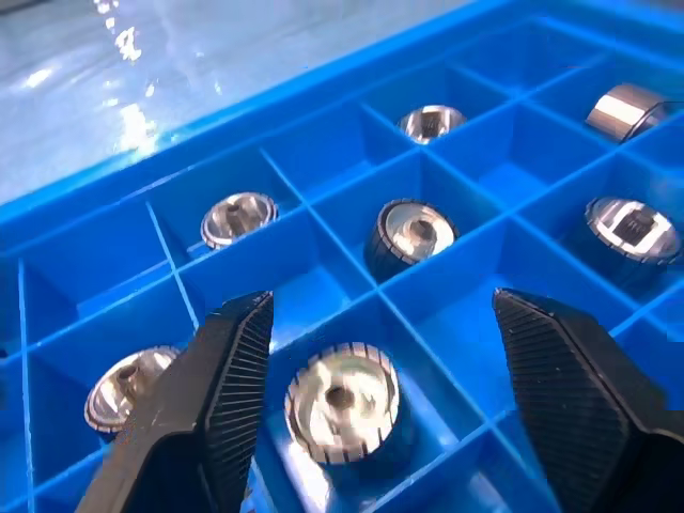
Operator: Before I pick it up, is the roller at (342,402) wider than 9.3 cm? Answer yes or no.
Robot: No
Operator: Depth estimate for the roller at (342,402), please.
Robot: In camera coordinates, the roller at (342,402) has a depth of 5.1 in.
